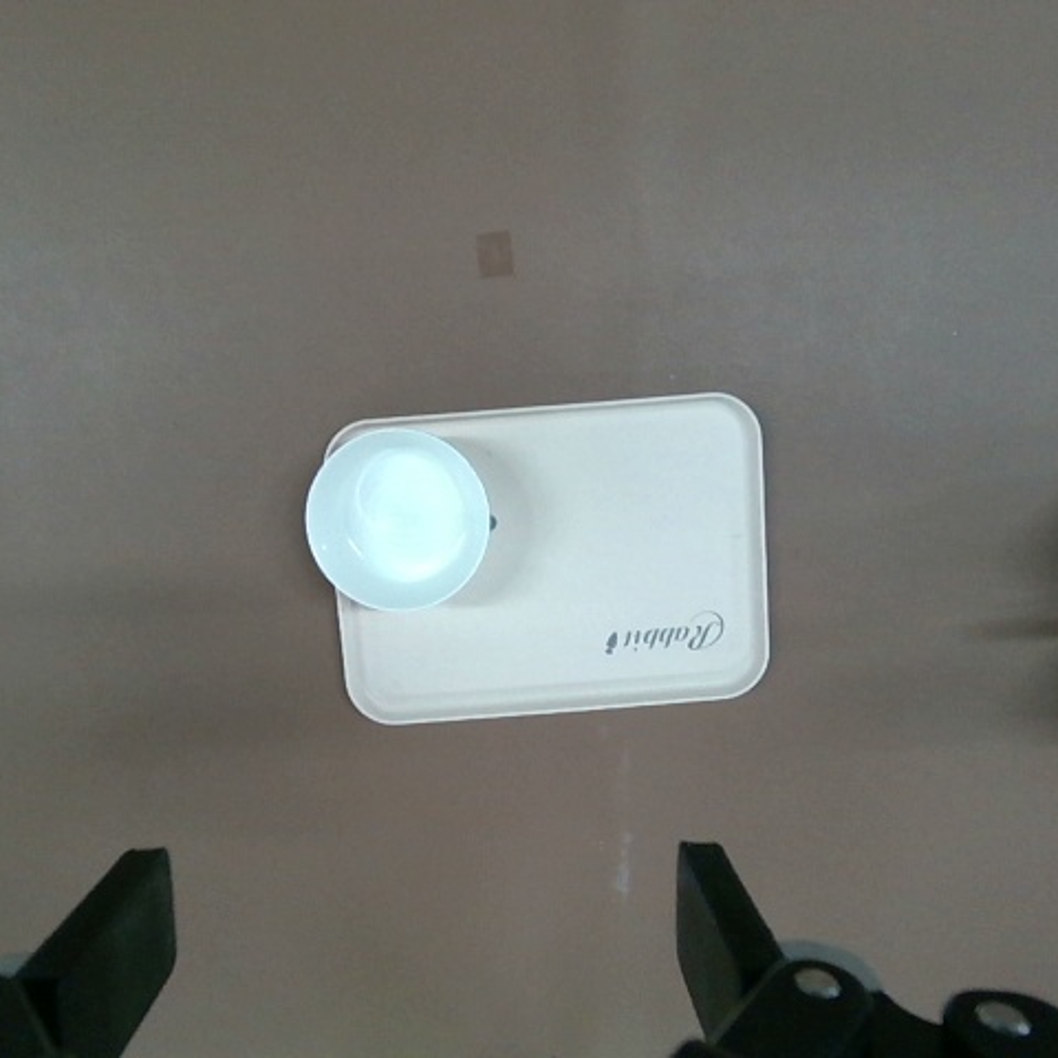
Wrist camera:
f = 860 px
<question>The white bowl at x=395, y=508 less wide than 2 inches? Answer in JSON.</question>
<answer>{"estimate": false}</answer>
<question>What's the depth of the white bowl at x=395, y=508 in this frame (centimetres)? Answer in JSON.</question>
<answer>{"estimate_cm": 58.8}</answer>
